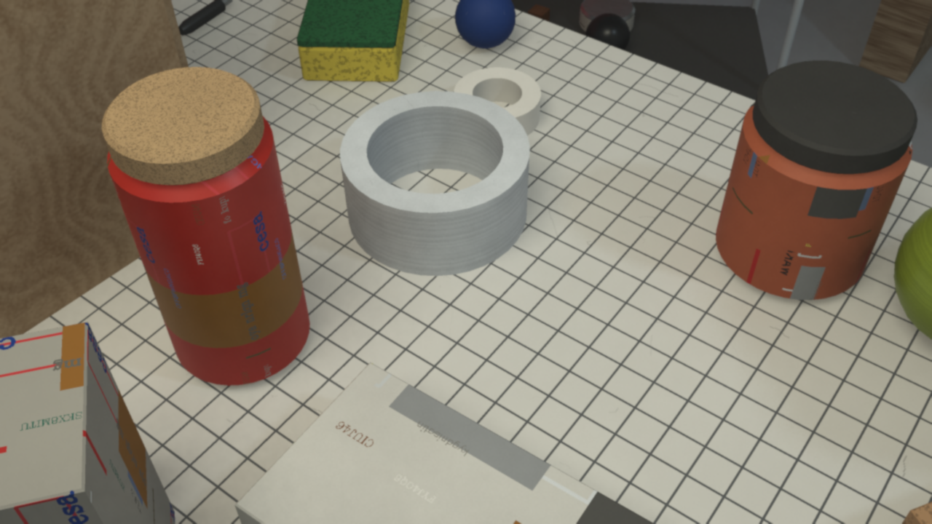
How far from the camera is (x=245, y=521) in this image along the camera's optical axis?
15.61 inches

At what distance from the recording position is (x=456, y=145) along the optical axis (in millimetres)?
579

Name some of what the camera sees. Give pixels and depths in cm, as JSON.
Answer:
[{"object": "plug", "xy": [203, 16], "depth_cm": 70.2}]

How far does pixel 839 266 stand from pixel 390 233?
234 millimetres

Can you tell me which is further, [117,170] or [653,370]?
[653,370]

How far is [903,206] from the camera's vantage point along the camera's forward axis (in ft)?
1.86

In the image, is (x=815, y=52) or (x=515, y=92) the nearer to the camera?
(x=515, y=92)

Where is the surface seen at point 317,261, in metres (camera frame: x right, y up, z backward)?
(-0.084, 0.000, -0.540)

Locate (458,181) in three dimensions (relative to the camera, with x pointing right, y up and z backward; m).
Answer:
(-0.005, 0.049, -0.586)

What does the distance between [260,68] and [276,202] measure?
0.28m

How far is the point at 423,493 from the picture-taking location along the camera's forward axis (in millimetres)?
393

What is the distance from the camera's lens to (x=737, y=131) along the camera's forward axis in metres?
0.62

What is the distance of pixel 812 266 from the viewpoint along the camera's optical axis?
490mm

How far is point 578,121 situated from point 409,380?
0.758 feet

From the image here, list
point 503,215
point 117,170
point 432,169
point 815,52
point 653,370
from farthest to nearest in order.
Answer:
point 815,52 → point 432,169 → point 503,215 → point 653,370 → point 117,170

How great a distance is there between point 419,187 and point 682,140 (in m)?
0.17

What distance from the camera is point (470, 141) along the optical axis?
0.57 m

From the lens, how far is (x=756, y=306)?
0.51m
